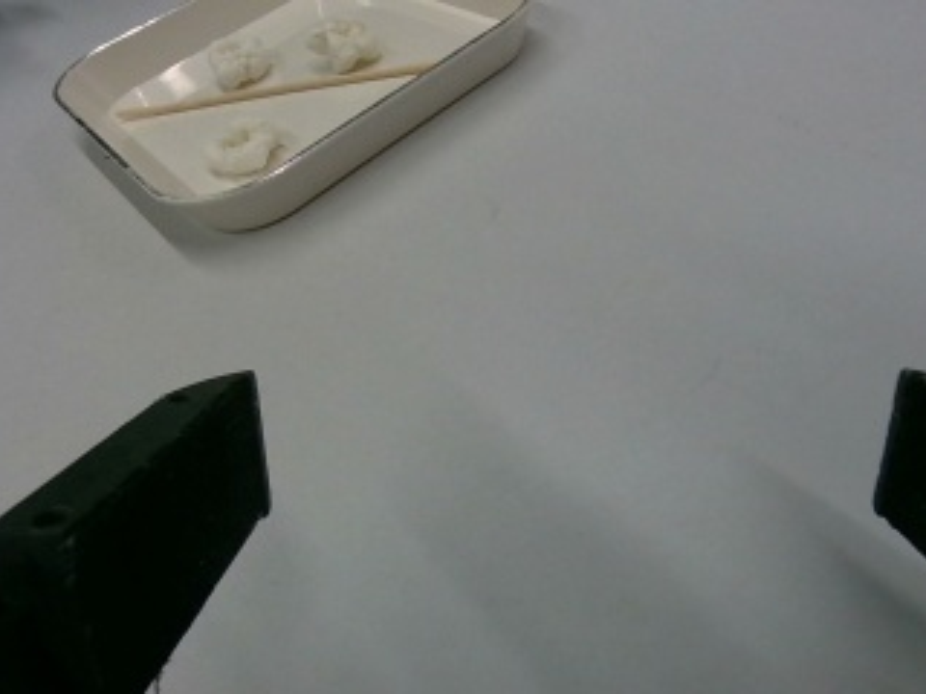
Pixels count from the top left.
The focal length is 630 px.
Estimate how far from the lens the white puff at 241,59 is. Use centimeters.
Roughly 23.9 centimeters.
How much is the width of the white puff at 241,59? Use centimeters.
Roughly 2.2 centimeters.
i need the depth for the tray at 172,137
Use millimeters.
Roughly 233 millimeters.
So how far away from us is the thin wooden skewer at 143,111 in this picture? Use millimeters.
Roughly 250 millimeters.
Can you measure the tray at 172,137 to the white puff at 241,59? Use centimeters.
Roughly 4.0 centimeters.
